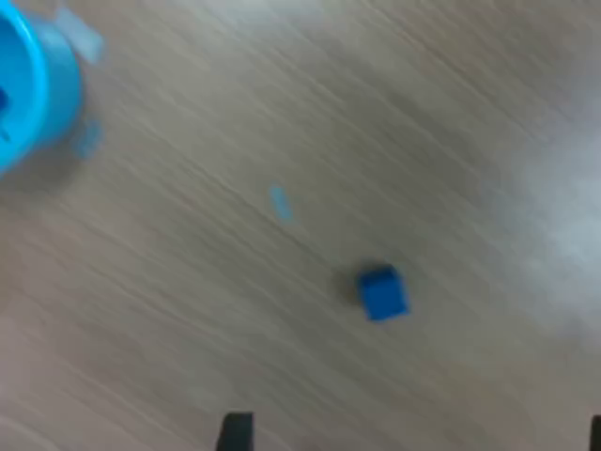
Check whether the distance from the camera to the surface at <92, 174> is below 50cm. yes
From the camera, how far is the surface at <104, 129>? 35.8cm
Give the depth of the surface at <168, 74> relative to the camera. 35.1cm
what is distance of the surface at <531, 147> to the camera 36.5cm
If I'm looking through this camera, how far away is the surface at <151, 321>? 38.9cm
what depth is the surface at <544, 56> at 35.2cm
